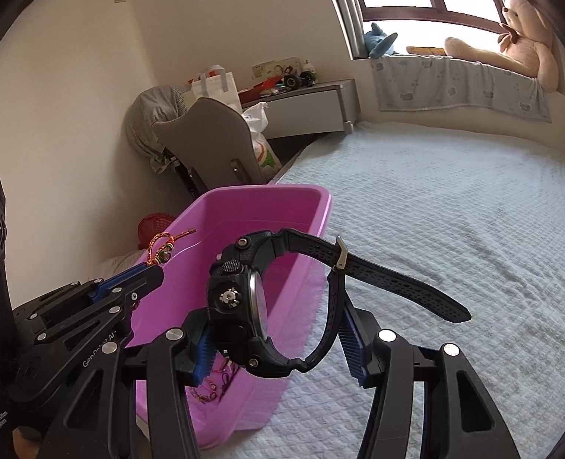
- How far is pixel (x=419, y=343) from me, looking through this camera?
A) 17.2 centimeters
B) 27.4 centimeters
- B
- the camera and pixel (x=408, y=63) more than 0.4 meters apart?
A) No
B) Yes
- B
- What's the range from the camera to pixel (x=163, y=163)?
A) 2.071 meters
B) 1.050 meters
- B
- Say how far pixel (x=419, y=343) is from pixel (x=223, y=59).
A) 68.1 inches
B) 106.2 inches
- A
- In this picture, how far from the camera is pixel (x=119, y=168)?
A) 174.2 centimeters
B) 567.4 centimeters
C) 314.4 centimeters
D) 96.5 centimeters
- D
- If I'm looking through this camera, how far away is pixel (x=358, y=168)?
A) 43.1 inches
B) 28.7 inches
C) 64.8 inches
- B
